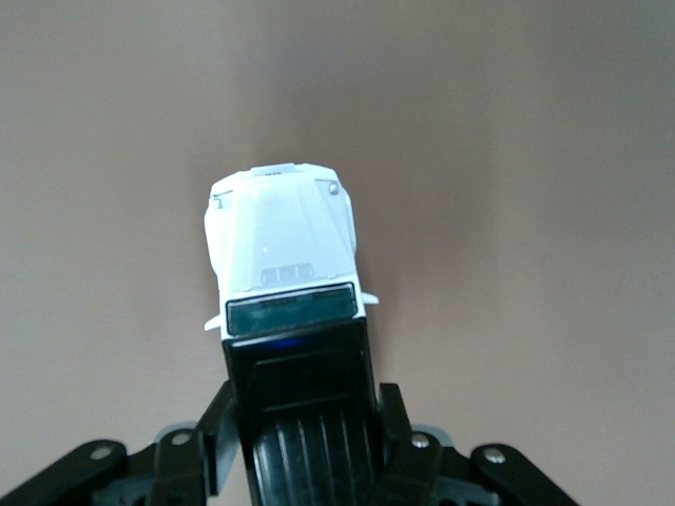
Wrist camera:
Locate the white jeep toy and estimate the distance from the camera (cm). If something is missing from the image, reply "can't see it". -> x=283, y=242, 13.1 centimeters
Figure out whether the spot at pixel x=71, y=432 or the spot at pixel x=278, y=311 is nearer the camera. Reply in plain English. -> When the spot at pixel x=278, y=311 and the spot at pixel x=71, y=432 are compared by distance to the camera, the closer is the spot at pixel x=278, y=311.
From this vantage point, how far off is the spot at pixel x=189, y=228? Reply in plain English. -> The image puts the spot at pixel x=189, y=228 at a depth of 19.8 centimeters.
